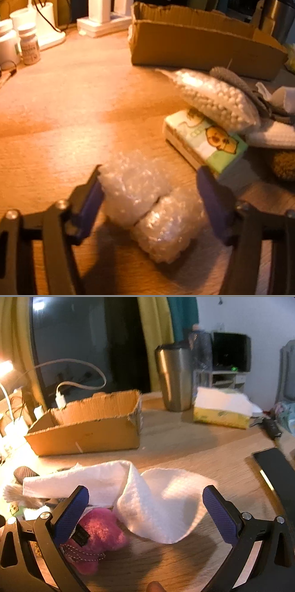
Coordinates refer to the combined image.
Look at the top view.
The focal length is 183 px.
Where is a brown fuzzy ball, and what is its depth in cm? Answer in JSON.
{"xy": [292, 167], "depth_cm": 12.4}
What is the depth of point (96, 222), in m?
0.106
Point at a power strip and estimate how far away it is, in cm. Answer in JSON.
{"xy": [101, 27], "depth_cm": 30.2}
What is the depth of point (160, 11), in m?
0.287
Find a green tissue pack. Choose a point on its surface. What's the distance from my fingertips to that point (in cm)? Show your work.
Where the fingertips would meet: pixel (150, 171), depth ≈ 13.1 cm
Green tissue pack: pixel (207, 144), depth ≈ 13.2 cm
Ahead = object depth - fingertip depth = 13.2 - 13.1 = 0.1 cm
Right of the fingertips ≈ 4.3 cm
Down from the fingertips ≈ -1.9 cm
Total distance = √(ahead² + right² + down²) = √(0.1² + 4.3² + (-1.9)²) = 4.7 cm
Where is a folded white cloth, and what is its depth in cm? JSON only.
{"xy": [292, 137], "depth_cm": 13.4}
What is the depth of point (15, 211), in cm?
6.1
